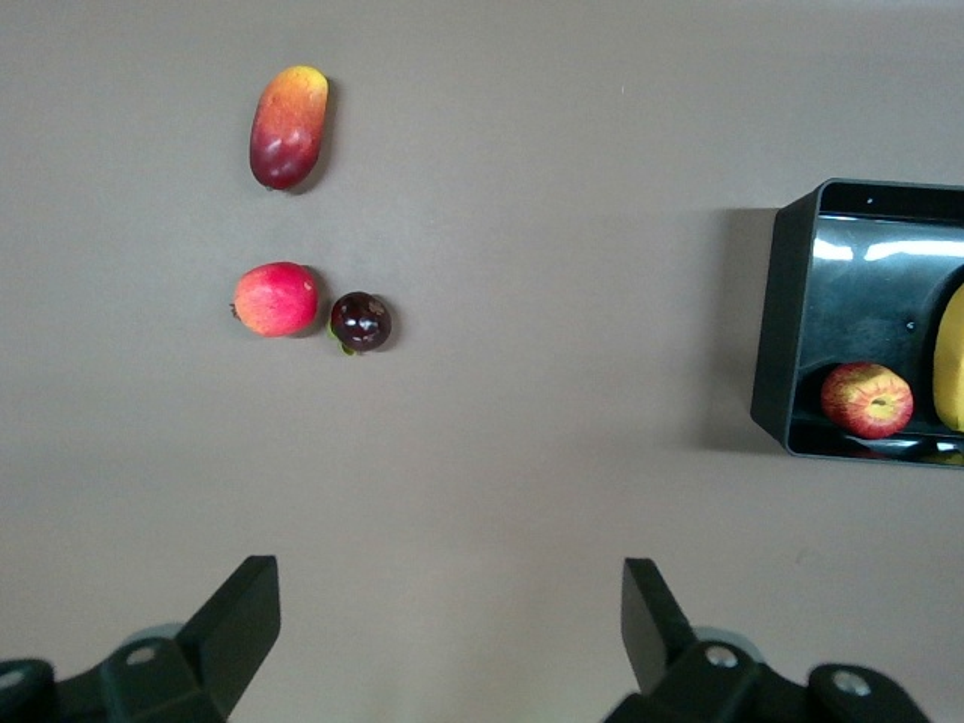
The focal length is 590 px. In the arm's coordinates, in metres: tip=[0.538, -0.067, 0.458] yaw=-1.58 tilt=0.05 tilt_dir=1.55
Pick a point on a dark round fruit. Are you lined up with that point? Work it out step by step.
Dark round fruit: at (359, 324)
Going straight down, the gripper lands at: (500, 388)
Error right in the image ≈ -0.135 m
Error up in the image ≈ 0.072 m
Image right, in the arm's axes = (cos(yaw), sin(yaw)) = (cos(-1.58), sin(-1.58)) = (-0.009, -1.000)
Image up, in the arm's axes = (-sin(yaw), cos(yaw)) = (1.000, -0.009)
Move = error right · image right + error up · image up = -0.135 · (-0.009, -1.000) + 0.072 · (1.000, -0.009) = (0.073, 0.134) m
Target = tip + move = (0.538, -0.067) + (0.073, 0.134) = (0.611, 0.067) m
Distance to move = √(0.073² + 0.134²) = 0.153 m
Lined up (within 0.02 m)? 0.153 ≥ 0.02, so no
